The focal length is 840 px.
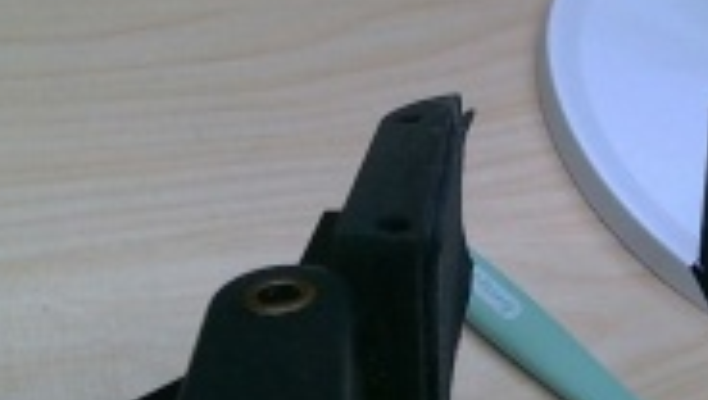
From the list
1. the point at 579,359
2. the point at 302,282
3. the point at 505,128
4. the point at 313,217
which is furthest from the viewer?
the point at 505,128

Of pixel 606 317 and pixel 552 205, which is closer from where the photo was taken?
pixel 606 317

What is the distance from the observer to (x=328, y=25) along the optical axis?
0.967 ft

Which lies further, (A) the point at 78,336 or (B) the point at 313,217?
(B) the point at 313,217

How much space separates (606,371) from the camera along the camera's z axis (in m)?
0.22

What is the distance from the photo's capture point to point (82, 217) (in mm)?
242

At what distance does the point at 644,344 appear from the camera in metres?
0.23

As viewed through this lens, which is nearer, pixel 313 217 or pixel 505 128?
pixel 313 217

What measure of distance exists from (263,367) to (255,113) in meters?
0.21

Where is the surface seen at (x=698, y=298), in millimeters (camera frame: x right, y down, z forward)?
(104, 30, 239)

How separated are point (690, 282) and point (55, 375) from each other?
171 millimetres

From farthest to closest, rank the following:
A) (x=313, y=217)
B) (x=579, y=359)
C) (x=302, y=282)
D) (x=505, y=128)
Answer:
(x=505, y=128), (x=313, y=217), (x=579, y=359), (x=302, y=282)

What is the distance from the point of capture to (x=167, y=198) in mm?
248

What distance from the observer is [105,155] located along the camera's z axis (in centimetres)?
25.4

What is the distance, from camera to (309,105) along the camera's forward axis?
0.27m

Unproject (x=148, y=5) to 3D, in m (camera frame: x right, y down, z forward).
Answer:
(-0.065, -0.064, 0.290)

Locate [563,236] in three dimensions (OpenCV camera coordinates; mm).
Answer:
(65, 11, 253)

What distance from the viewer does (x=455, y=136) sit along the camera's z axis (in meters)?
0.10

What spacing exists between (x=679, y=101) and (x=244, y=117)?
146mm

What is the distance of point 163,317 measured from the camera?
228mm

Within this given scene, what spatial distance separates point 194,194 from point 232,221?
1.4 centimetres

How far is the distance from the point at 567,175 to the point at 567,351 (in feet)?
0.22

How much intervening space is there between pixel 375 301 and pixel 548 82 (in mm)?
214
